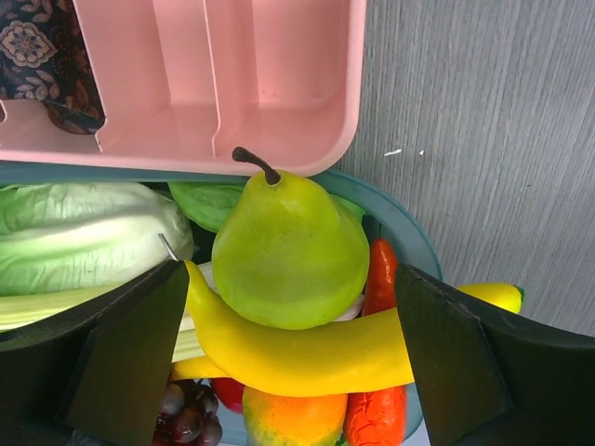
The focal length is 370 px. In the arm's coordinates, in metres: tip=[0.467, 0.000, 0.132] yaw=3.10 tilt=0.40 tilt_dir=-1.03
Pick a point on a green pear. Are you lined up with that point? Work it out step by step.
Green pear: at (289, 245)
Spot straight below the gripper: (290, 269)
Error right in the image: about 0.001 m
Error up in the image: about 0.016 m
Image right, in the arm's axes = (cos(yaw), sin(yaw)) = (cos(3.10), sin(3.10)) = (-0.999, 0.042)
Image up, in the arm's axes = (-sin(yaw), cos(yaw)) = (-0.042, -0.999)
Move = error right * image right + error up * image up = 0.001 * (-0.999, 0.042) + 0.016 * (-0.042, -0.999) = (-0.002, -0.016) m
Goal = tip + move = (0.467, 0.000) + (-0.002, -0.016) = (0.465, -0.016) m
Length of the move = sqrt((-0.002)^2 + (-0.016)^2) = 0.016 m
Lined up (within 0.02 m)? 0.016 < 0.02, so yes
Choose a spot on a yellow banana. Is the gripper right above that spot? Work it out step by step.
Yellow banana: at (307, 348)
Spot straight below the gripper: (290, 269)
Error right in the image: about 0.007 m
Error up in the image: about -0.049 m
Image right, in the arm's axes = (cos(yaw), sin(yaw)) = (cos(3.10), sin(3.10)) = (-0.999, 0.042)
Image up, in the arm's axes = (-sin(yaw), cos(yaw)) = (-0.042, -0.999)
Move = error right * image right + error up * image up = 0.007 * (-0.999, 0.042) + (-0.049) * (-0.042, -0.999) = (-0.005, 0.049) m
Goal = tip + move = (0.467, 0.000) + (-0.005, 0.049) = (0.462, 0.049) m
Length of the move = sqrt((-0.005)^2 + 0.049^2) = 0.049 m
Lined up (within 0.02 m)? 0.049 >= 0.02, so no
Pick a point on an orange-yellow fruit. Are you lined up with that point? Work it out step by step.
Orange-yellow fruit: at (284, 421)
Spot straight below the gripper: (290, 269)
Error right in the image: about -0.004 m
Error up in the image: about -0.111 m
Image right, in the arm's axes = (cos(yaw), sin(yaw)) = (cos(3.10), sin(3.10)) = (-0.999, 0.042)
Image up, in the arm's axes = (-sin(yaw), cos(yaw)) = (-0.042, -0.999)
Move = error right * image right + error up * image up = -0.004 * (-0.999, 0.042) + (-0.111) * (-0.042, -0.999) = (0.009, 0.111) m
Goal = tip + move = (0.467, 0.000) + (0.009, 0.111) = (0.476, 0.111) m
Length of the move = sqrt(0.009^2 + 0.111^2) = 0.111 m
Lined up (within 0.02 m)? 0.111 >= 0.02, so no
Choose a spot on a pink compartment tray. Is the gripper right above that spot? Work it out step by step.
Pink compartment tray: at (224, 75)
Spot straight below the gripper: (290, 269)
Error right in the image: about -0.044 m
Error up in the image: about 0.065 m
Image right, in the arm's axes = (cos(yaw), sin(yaw)) = (cos(3.10), sin(3.10)) = (-0.999, 0.042)
Image up, in the arm's axes = (-sin(yaw), cos(yaw)) = (-0.042, -0.999)
Move = error right * image right + error up * image up = -0.044 * (-0.999, 0.042) + 0.065 * (-0.042, -0.999) = (0.041, -0.067) m
Goal = tip + move = (0.467, 0.000) + (0.041, -0.067) = (0.508, -0.067) m
Length of the move = sqrt(0.041^2 + (-0.067)^2) = 0.079 m
Lined up (within 0.02 m)? 0.079 >= 0.02, so no
